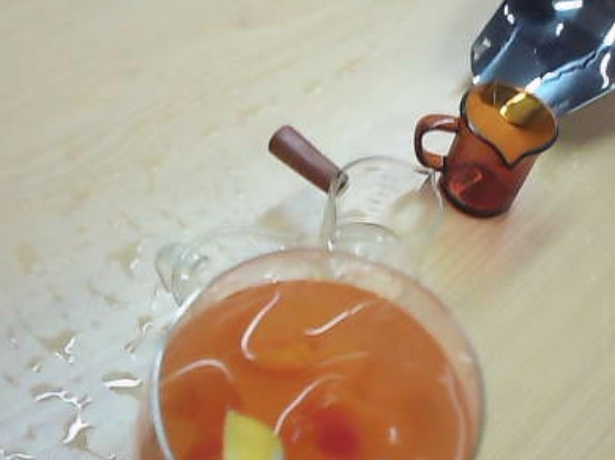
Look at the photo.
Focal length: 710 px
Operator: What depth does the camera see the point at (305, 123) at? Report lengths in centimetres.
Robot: about 46.9cm
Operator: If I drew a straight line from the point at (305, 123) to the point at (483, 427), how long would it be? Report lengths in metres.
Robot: about 0.227m
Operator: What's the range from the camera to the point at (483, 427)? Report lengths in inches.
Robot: about 13.4in
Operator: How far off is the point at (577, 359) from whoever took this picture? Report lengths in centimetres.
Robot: about 38.3cm
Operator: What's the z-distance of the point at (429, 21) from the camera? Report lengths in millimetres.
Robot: about 557mm
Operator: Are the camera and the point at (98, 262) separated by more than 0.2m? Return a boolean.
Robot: true
